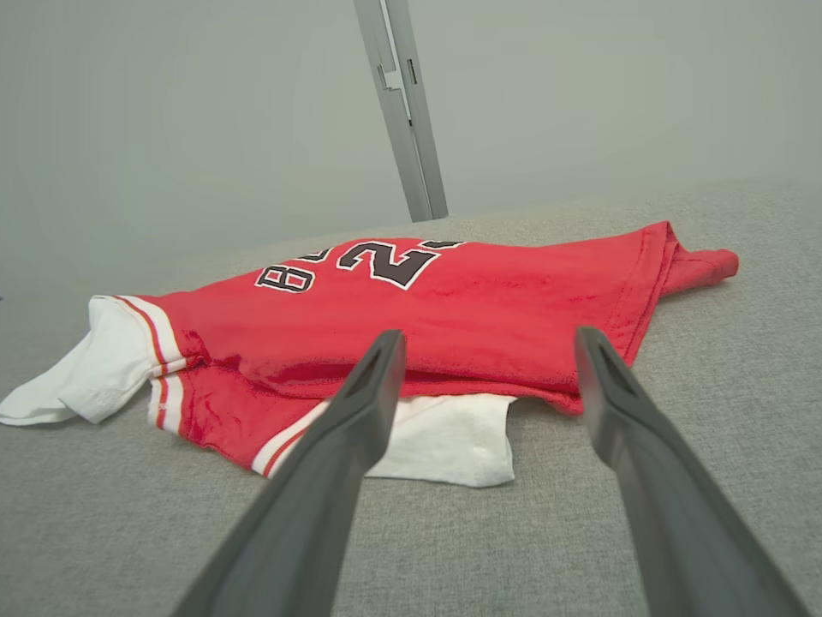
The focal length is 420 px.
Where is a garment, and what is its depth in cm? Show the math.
Pixel: (258, 339)
Opposite edges: (152, 389), (732, 274)
Apparent span = sqrt((732 - 152)^2 + (389 - 274)^2) = 591 px
Physical span: about 38.7 cm
Distance = focal length * physical span / apparent span = 420 * 38.7 / 591 = 27.5 cm
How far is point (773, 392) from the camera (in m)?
0.213
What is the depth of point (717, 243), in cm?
33.3
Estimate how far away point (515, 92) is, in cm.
67.4
